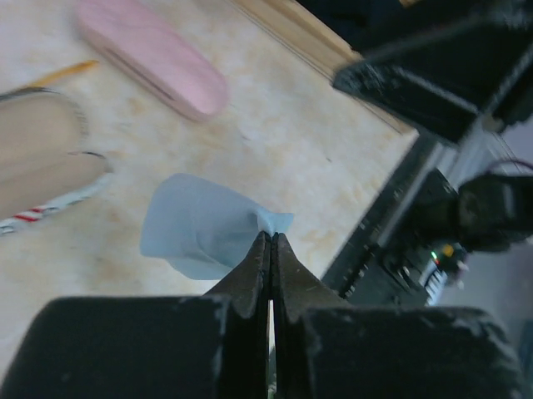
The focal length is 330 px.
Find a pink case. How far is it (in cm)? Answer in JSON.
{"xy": [137, 41], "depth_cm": 29.7}
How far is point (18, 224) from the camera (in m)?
0.24
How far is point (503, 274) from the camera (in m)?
0.55
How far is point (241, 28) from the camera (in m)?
0.40
